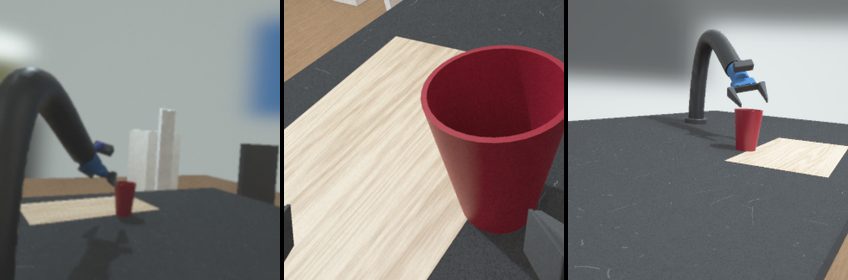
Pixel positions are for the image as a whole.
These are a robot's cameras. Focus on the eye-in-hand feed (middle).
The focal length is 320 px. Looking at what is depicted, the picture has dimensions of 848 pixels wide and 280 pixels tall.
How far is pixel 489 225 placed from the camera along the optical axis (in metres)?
0.20

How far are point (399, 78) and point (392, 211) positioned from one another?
0.540 feet

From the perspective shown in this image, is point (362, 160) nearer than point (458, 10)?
Yes

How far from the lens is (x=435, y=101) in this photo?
0.577 feet

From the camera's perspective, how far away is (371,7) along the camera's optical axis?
2.15 meters

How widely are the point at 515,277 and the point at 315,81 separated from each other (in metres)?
0.30

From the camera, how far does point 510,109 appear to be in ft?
0.66

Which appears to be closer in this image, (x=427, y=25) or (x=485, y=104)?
(x=485, y=104)

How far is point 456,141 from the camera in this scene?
0.14m

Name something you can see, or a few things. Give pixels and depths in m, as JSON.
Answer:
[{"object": "cup", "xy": [496, 109], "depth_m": 0.205}]

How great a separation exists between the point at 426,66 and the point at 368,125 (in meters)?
0.10

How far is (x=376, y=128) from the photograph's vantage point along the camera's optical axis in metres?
0.30

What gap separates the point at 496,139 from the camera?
0.440ft

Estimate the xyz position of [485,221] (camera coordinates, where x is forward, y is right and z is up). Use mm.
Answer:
(203, 38, -51)

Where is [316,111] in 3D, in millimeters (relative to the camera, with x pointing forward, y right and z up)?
(337, -113, 30)

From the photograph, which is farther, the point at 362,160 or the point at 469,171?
the point at 362,160

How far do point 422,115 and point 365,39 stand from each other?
7.04 inches

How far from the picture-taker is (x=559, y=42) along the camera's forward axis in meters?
0.34
